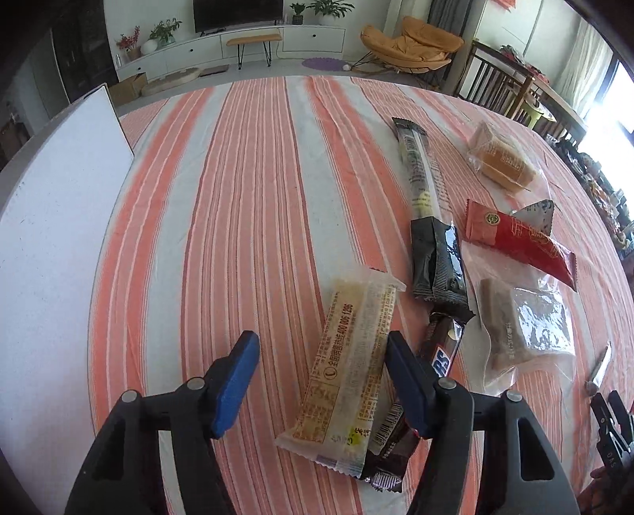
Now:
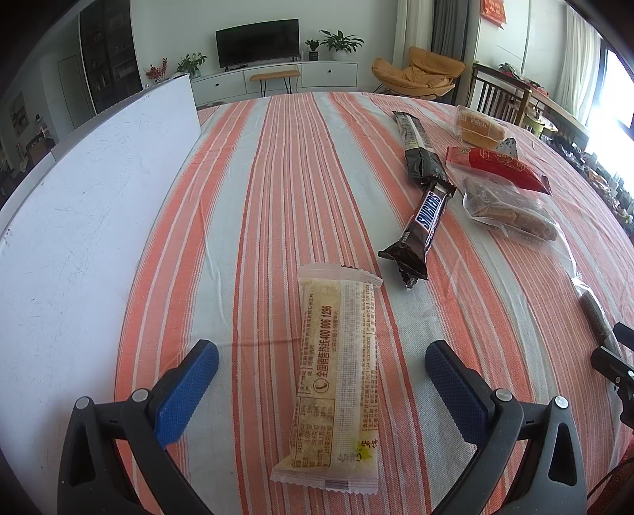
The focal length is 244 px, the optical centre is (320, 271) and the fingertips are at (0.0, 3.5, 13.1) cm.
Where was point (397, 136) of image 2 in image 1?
[398, 173]
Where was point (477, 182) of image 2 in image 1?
[501, 293]
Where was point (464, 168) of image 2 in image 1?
[485, 245]
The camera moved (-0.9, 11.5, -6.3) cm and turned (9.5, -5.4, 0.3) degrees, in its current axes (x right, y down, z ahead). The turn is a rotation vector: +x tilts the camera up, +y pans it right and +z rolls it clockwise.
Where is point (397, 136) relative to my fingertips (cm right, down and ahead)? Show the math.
Same point in image 1: (398, 173)
Lens distortion: too large to triangulate
Depth by eye ≈ 26.2 cm
Right of the camera ≈ 9.7 cm
Down from the camera ≈ -17.1 cm
From the fingertips = (right, down, depth) − fingertips = (9.7, -17.1, 26.2) − (0.0, 3.5, 13.1) = (9.7, -20.6, 13.1) cm
Between the fingers? no
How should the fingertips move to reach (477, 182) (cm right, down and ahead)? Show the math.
Same point in image 1: (501, 293)
Lens distortion: too large to triangulate
Depth by eye ≈ 17.3 cm
Right of the camera ≈ 13.9 cm
Down from the camera ≈ -7.9 cm
From the fingertips = (right, down, depth) − fingertips = (13.9, -7.9, 17.3) − (0.0, 3.5, 13.1) = (13.9, -11.4, 4.2) cm
Between the fingers? no
